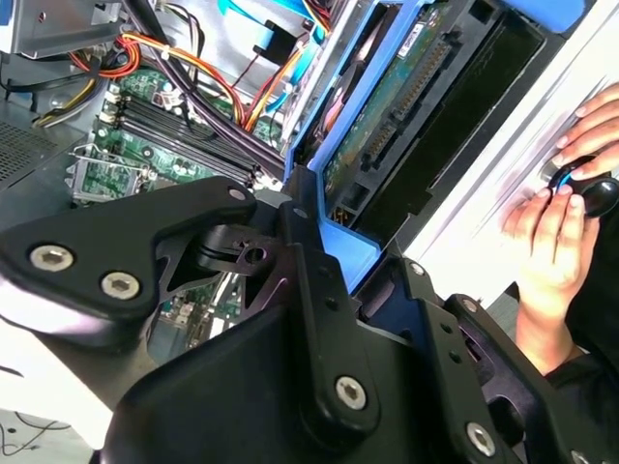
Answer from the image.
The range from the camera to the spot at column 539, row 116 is 39.0 cm.
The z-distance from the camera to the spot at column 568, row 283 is 41.9 cm.
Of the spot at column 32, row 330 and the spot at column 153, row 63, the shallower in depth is the spot at column 32, row 330.
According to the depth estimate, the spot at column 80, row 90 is 33.9 cm from the camera.
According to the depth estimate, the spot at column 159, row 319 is 43.0 cm from the camera.
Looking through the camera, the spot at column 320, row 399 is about 6.0 cm away.
